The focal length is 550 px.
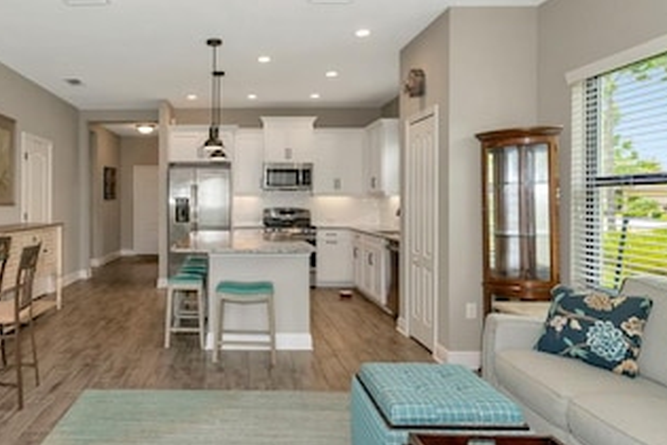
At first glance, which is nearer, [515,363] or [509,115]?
[515,363]

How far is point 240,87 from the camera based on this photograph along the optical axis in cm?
730

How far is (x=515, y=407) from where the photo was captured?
8.24 feet

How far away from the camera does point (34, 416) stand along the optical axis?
3154 mm

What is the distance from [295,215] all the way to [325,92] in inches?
76.6

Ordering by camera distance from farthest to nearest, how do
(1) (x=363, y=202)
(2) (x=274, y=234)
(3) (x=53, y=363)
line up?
(1) (x=363, y=202) → (2) (x=274, y=234) → (3) (x=53, y=363)

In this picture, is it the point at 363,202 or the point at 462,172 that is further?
the point at 363,202

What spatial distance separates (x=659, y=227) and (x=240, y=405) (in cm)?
267

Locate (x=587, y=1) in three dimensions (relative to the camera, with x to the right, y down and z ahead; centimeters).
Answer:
(165, -151, 402)

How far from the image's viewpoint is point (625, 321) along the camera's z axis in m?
3.07

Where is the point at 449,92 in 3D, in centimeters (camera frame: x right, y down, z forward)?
(86, -104, 454)

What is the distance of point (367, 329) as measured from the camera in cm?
582

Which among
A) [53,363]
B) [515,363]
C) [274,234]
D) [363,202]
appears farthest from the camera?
[363,202]

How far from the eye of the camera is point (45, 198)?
6861mm

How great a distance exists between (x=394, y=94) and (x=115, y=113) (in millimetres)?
4452

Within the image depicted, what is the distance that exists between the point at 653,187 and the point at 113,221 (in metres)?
9.69

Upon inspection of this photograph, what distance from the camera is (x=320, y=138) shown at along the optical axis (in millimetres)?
8668

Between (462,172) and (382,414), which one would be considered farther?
(462,172)

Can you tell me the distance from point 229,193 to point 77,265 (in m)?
2.66

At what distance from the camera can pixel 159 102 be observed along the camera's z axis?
316 inches

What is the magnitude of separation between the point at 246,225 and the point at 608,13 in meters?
5.91

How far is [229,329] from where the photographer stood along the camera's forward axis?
4.79 metres

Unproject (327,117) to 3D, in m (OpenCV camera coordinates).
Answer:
(-0.18, -1.74, 9.08)
